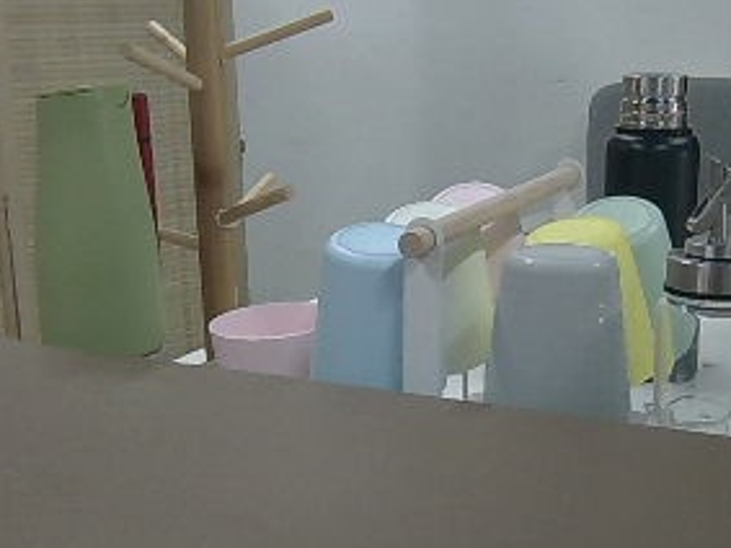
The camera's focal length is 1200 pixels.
In this picture, how far from the camera is the surface at column 213, row 249?
[1] 830 millimeters
[2] 1636 millimeters
[1]
Distance of the surface at column 156, row 373 from the lens?
[1] 600 millimeters
[2] 2883 millimeters
[3] 274 millimeters
[4] 1315 millimeters
[1]
Camera-to-surface at column 120, row 443 range?
[1] 1034 millimeters
[2] 248 millimeters
[3] 507 millimeters
[4] 122 millimeters
[3]
